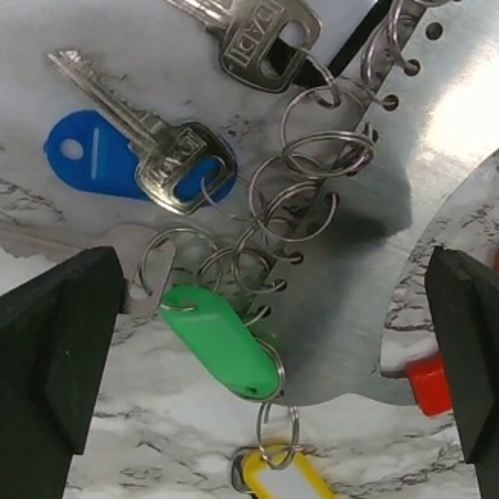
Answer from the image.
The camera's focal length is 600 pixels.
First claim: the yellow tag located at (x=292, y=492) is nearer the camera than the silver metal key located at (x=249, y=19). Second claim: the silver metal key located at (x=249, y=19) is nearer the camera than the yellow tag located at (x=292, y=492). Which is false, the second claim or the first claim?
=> the first claim
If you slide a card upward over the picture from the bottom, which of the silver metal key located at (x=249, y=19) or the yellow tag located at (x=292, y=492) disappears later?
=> the silver metal key
